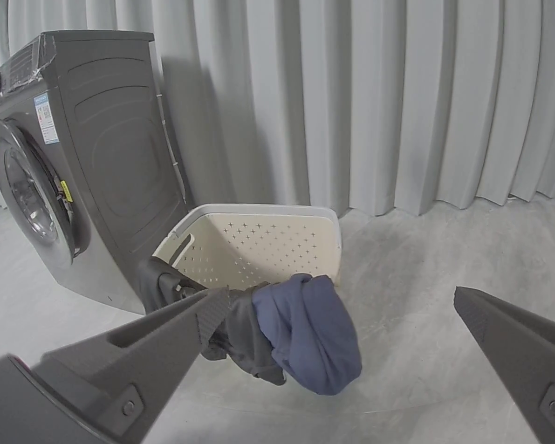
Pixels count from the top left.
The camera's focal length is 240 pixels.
> Which is closest to the camera between the point at 340,377 and the point at 454,221?
A) the point at 454,221
B) the point at 340,377
B) the point at 340,377
> What's the depth to the point at 326,299?
A) 36.7 cm
B) 3.7 cm
C) 7.9 cm
D) 17.1 cm
A) 36.7 cm
> Could you work out the distance between the point at 550,84 and the basket at 263,244?
A) 38.4 cm
B) 20.6 cm
C) 134.0 cm
D) 71.7 cm
C) 134.0 cm
